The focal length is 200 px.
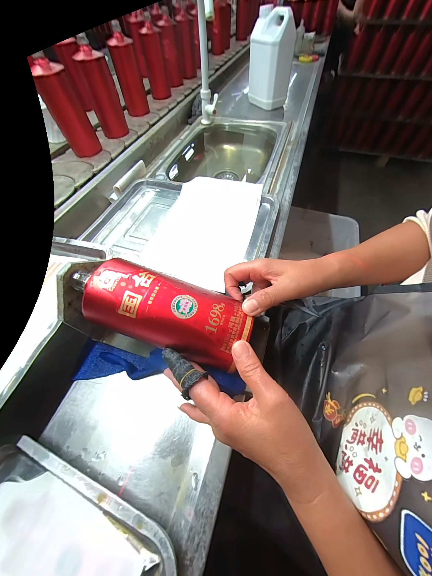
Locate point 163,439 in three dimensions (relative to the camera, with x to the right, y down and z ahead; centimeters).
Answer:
(-6.4, 18.6, 24.7)

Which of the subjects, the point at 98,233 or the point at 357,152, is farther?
the point at 357,152

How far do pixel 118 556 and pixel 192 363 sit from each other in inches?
7.52

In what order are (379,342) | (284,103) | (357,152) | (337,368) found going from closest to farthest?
(379,342) → (337,368) → (284,103) → (357,152)

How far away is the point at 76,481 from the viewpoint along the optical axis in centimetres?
21.5

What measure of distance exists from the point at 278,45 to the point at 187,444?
3.812ft

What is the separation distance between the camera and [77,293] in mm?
244

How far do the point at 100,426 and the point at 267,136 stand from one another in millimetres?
936

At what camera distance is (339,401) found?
0.213 metres

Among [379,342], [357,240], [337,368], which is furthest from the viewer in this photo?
[357,240]

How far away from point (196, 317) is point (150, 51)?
1203mm

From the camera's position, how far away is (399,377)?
17.5 cm

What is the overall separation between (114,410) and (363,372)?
0.304 metres

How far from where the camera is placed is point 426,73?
1414mm

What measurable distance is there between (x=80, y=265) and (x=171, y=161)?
544 mm

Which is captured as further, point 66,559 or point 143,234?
point 143,234

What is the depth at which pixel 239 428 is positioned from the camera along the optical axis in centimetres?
16.3

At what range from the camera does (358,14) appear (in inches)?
51.33

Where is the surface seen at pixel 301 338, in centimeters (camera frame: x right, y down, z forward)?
(14.4, 8.5, 34.0)

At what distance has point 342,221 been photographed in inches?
42.18

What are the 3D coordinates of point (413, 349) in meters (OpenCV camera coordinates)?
(0.165, 0.052, 0.168)

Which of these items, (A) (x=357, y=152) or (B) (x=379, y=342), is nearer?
(B) (x=379, y=342)

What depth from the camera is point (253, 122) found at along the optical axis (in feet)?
2.413
